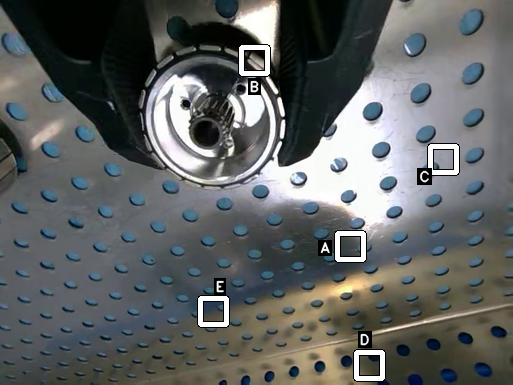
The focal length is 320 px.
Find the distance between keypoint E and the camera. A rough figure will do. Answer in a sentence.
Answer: The camera is separated from keypoint E by 18 centimetres.
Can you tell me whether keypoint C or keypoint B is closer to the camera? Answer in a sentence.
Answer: The nearer to the camera, of keypoint C and keypoint B, is keypoint B.
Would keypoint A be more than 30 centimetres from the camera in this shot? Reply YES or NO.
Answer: NO
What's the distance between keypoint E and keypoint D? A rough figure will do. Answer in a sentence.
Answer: The distance of keypoint E from keypoint D is about 9 centimetres.
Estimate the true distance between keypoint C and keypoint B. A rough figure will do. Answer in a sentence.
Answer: The distance from keypoint C to keypoint B is 9 centimetres.
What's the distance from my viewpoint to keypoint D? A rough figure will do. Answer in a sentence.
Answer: The photo places keypoint D at a depth of 18 centimetres.
